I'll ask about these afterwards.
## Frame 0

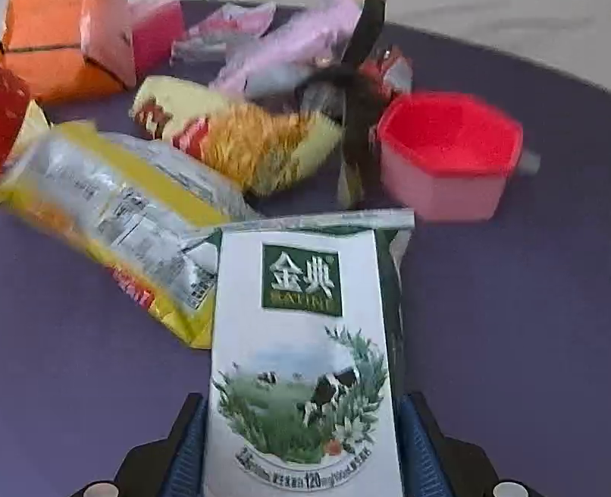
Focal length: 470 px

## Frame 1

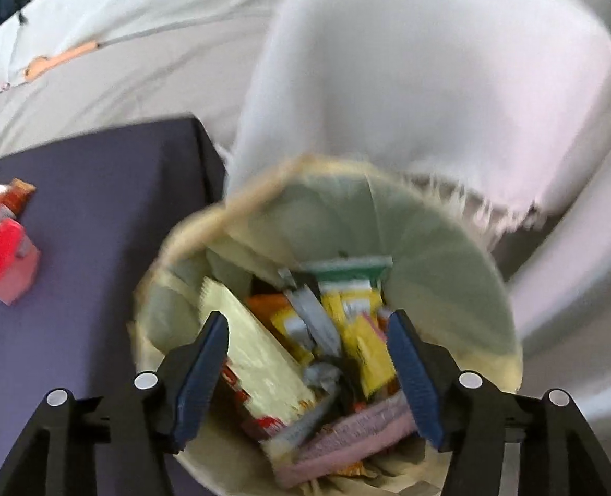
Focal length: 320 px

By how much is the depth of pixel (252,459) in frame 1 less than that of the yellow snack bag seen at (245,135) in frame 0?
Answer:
5.9 cm
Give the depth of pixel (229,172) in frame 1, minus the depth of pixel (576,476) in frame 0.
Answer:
16.8 cm
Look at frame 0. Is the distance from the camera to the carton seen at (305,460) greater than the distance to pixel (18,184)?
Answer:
no
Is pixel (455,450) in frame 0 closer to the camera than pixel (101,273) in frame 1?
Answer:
yes
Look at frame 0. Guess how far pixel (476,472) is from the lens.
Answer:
7.9 cm
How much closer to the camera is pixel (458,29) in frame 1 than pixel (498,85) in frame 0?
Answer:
12.7 cm
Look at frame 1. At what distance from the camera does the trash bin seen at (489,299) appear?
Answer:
17.0 cm
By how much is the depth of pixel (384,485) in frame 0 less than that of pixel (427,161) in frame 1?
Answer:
19.2 cm
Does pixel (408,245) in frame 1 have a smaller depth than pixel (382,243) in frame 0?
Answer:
no
